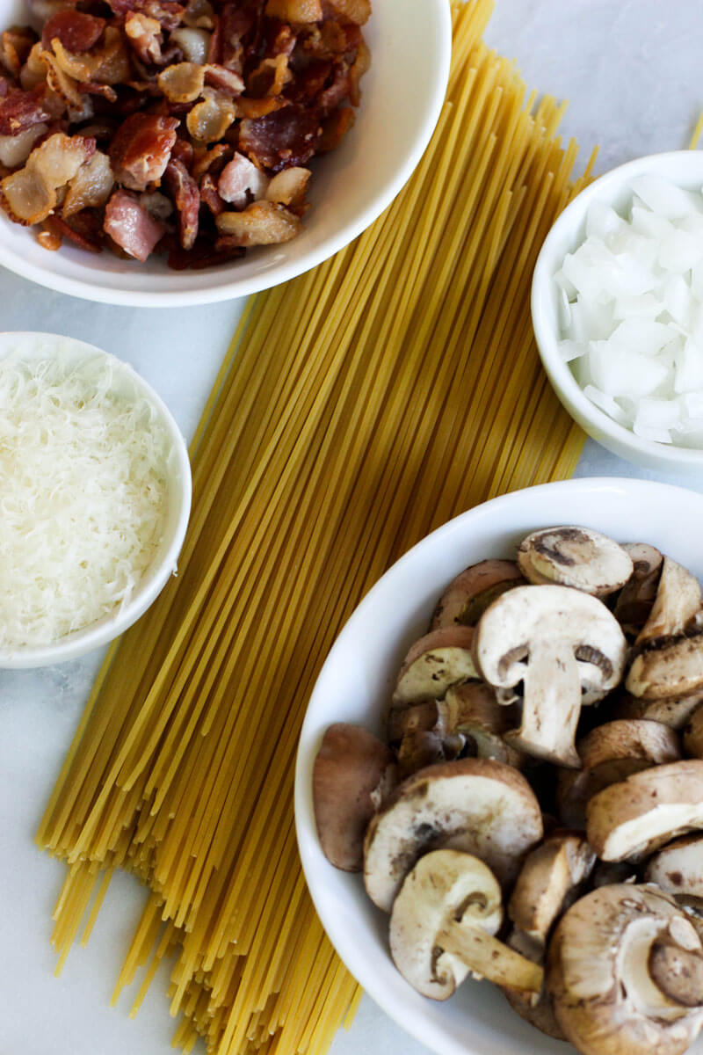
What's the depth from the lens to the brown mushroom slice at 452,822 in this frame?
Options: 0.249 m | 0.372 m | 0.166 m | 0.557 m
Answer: 0.372 m
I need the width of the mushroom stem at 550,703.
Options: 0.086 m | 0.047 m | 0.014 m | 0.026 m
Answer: 0.014 m
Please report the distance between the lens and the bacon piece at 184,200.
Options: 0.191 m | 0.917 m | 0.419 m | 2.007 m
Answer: 0.419 m
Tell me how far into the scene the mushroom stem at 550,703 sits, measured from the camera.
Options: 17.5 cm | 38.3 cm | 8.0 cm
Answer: 38.3 cm
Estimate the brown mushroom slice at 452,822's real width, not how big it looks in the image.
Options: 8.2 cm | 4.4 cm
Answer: 4.4 cm
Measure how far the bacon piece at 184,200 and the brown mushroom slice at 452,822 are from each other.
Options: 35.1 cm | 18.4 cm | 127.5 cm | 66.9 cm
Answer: 18.4 cm
